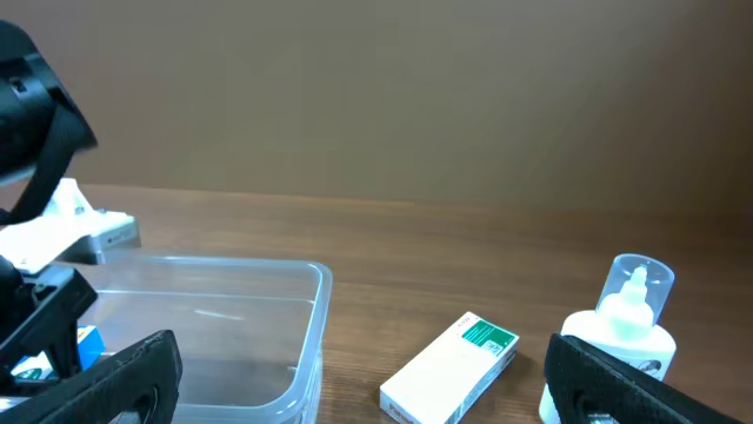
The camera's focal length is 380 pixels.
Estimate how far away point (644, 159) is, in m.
0.567
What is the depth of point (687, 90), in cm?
51.8
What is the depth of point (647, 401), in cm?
6.3
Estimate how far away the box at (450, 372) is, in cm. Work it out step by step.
Actual span ≈ 5.2 cm
Edge pixels: (427, 346), (474, 400)
Span in pixels = √((474 − 427)² + (400 − 346)²) = 72 px
Depth = focal length × actual span / span in pixels = 380 × 5.2 / 72 = 27.4 cm
